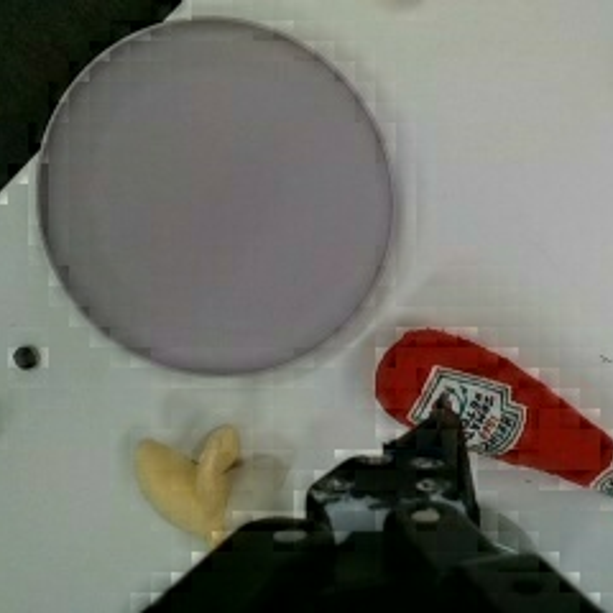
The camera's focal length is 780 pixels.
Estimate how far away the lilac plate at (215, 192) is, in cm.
51.9
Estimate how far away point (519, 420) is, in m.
0.525
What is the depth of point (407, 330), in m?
0.551
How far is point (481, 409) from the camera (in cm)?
52.4
